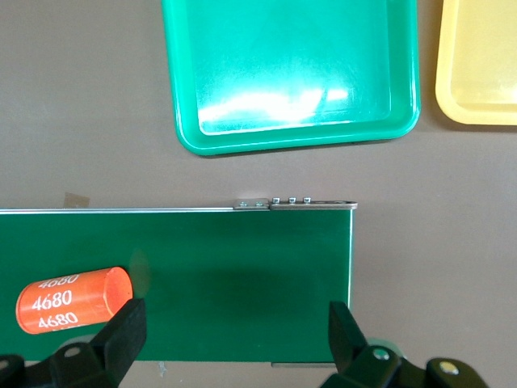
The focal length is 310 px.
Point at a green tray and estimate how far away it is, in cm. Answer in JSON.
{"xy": [270, 73], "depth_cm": 33.8}
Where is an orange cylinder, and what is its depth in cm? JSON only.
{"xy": [79, 299], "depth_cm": 26.5}
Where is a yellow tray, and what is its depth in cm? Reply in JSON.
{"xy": [477, 74], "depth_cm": 33.0}
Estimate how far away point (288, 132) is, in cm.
33.8
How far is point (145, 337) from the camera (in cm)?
15.0
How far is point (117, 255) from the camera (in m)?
0.293
